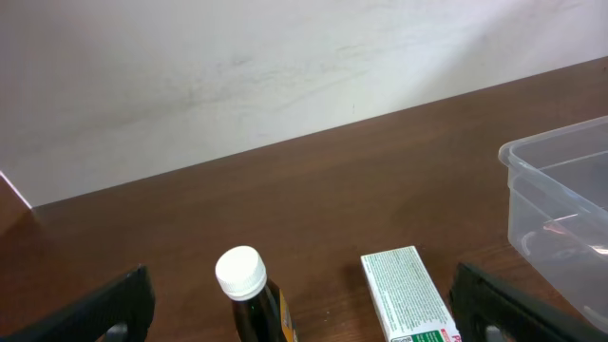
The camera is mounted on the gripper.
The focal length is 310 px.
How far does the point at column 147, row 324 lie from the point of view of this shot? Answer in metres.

0.092

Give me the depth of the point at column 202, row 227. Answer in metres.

0.446

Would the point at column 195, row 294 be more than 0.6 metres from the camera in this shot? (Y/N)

N

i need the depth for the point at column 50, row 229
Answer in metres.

0.557

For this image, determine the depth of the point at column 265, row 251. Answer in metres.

0.372

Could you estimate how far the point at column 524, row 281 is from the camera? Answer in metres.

0.262

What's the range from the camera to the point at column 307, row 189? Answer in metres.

0.468

